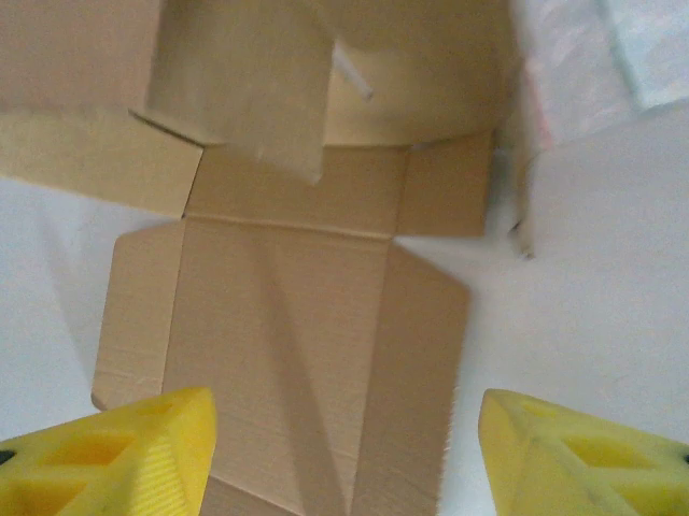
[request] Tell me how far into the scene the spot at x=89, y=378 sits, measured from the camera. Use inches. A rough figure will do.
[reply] Its depth is about 12 inches.
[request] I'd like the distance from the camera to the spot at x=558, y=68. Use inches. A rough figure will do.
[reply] Roughly 7 inches from the viewpoint.
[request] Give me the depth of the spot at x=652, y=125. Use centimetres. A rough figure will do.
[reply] That's 17 centimetres.
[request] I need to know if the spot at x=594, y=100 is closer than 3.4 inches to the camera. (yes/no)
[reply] No
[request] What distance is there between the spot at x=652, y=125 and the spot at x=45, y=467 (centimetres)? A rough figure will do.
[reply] Straight line: 22 centimetres.
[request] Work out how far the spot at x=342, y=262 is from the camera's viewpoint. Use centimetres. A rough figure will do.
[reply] Roughly 23 centimetres from the viewpoint.
